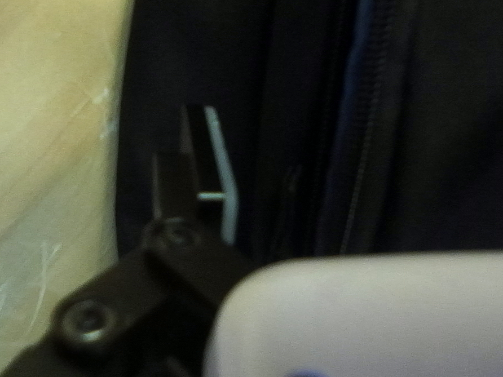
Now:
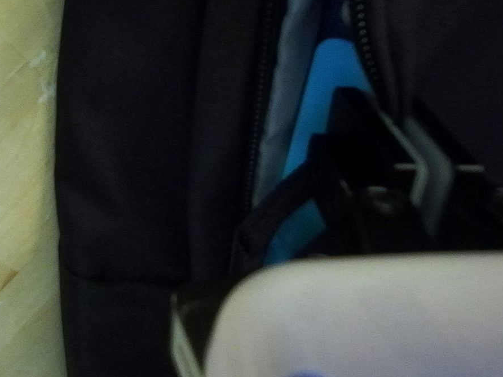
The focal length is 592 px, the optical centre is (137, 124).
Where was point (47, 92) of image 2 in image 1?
[109, 128]
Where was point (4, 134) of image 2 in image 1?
[67, 171]
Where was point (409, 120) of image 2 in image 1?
moved
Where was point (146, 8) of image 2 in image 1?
[210, 46]
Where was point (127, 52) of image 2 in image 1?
[191, 90]
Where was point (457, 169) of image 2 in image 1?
moved
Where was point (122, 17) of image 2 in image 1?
[185, 56]
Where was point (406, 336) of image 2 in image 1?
on the gripper
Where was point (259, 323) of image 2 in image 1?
on the gripper
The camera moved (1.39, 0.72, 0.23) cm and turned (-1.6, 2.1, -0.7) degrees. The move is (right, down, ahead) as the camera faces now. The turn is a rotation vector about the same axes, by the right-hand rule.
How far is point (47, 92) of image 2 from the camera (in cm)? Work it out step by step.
In image 1: (109, 128)
Lens distortion: small
Without the rotation = (109, 128) rotated by (1.6, -2.1, 0.7) degrees = (87, 111)
Shift in x = 87 - 47 = 40 px
Pixels from centre = 87 - 137 = -50 px
Depth = (focal length · move right - pixels from centre · move ahead) / shift = (592 · 1.39 - (-50) · 0.23) / 40 = (822.88 - (-11.5)) / 40 = 834.38 / 40 = 20.9 cm
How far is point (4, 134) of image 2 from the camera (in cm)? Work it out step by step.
In image 1: (67, 171)
Lens distortion: small
Without the rotation = (67, 171) rotated by (1.6, -2.1, 0.7) degrees = (45, 154)
Shift in x = 45 - 4 = 41 px
Pixels from centre = 45 - 137 = -92 px
Depth = (focal length · move right - pixels from centre · move ahead) / shift = (592 · 1.39 - (-92) · 0.23) / 41 = (822.88 - (-21.16)) / 41 = 844.04 / 41 = 20.6 cm
